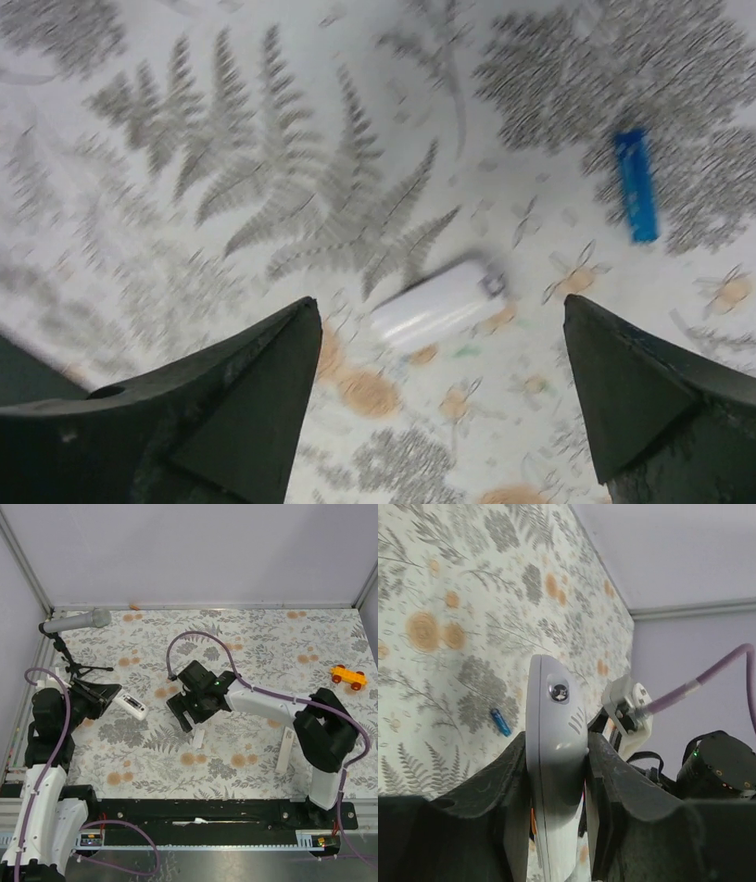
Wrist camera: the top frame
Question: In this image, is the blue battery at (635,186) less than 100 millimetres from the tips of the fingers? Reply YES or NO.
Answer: YES

